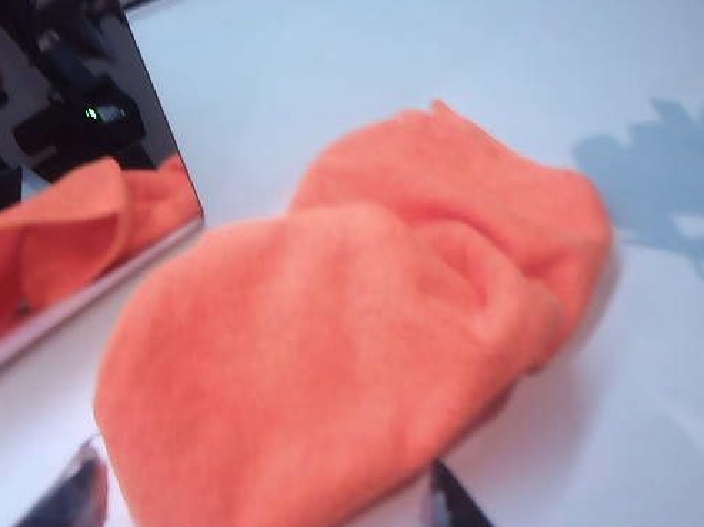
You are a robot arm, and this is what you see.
Q: Please estimate the fingertips' distance from the orange cloth at pixel (292, 367). A rough figure will do.
A: 14 centimeters
